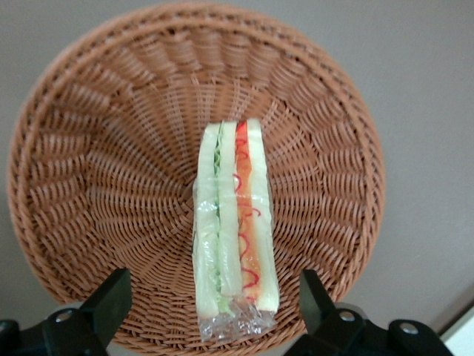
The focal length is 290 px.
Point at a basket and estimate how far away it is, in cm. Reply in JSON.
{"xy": [97, 179], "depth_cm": 26.1}
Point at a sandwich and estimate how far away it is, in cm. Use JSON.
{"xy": [233, 233], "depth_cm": 18.3}
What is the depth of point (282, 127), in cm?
25.5
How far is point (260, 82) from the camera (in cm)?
24.1
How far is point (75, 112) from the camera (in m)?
0.226
